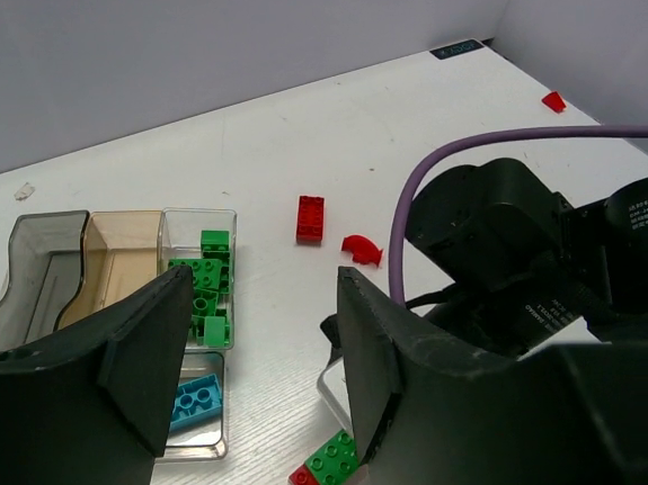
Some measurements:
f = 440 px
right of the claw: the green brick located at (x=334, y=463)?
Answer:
Yes.
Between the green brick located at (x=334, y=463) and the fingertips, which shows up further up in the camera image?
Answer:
The fingertips.
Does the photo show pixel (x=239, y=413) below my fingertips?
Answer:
Yes.
